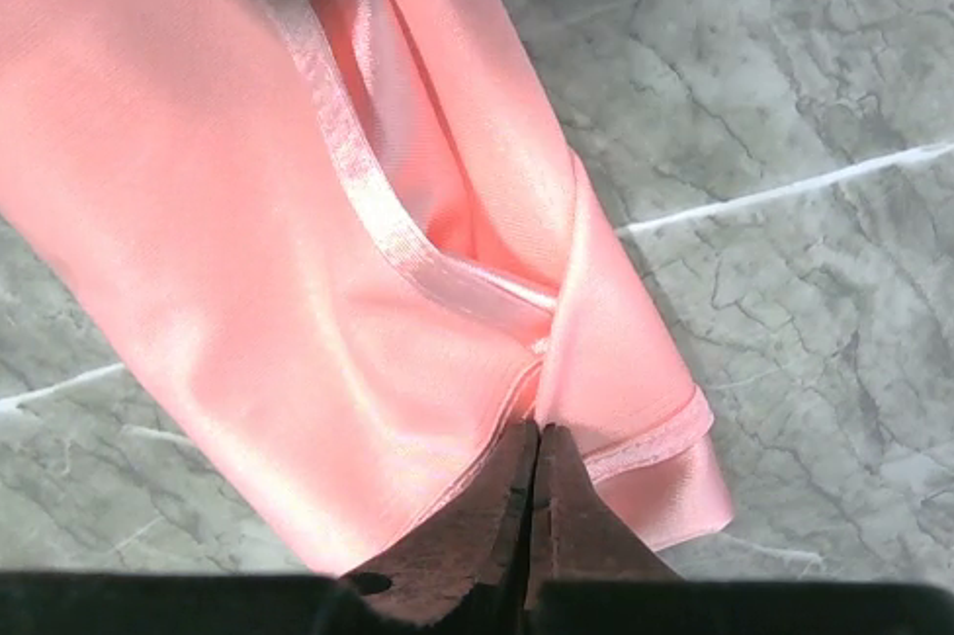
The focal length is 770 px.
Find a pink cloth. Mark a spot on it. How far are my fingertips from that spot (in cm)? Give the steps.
Where the fingertips would meet: at (538, 445), depth ≈ 14.9 cm
Pink cloth: at (313, 202), depth ≈ 13.6 cm
Forward = object depth − fingertip depth = 13.6 − 14.9 = -1.3 cm
Right of the fingertips ≈ -4.0 cm
Down from the fingertips ≈ -4.5 cm
Straight-line distance = √(forward² + right² + down²) = √((-1.3)² + (-4.0)² + (-4.5)²) = 6.2 cm
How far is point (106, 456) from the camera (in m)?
0.154
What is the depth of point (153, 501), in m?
0.157
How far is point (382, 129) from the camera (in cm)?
13.3
